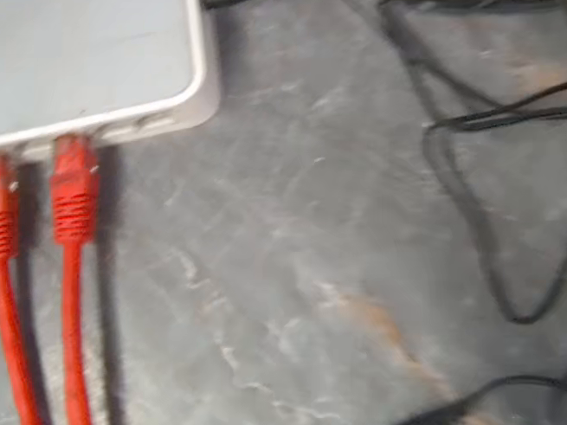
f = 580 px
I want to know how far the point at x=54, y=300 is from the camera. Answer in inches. 8.5 inches
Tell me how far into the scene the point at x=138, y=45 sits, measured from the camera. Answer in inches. 8.1 inches
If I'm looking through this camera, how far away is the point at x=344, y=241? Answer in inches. 7.9 inches
